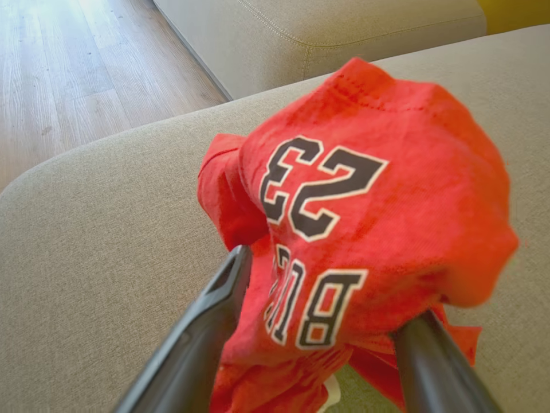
Can you tell how far the seat at <81, 258> is from the camera in millimeters?
=> 217 mm
Can you tell how far the surface at <413, 15> is from the camera in millimeters?
=> 502 mm
Can you tell how far the surface at <542, 384> is from the camera in millimeters?
=> 147 mm
Can you tell how far the surface at <112, 303> is from the camera in millimeters?
=> 192 mm
Can you tell how far the surface at <277, 50> is from the camera in millimeters?
=> 481 mm
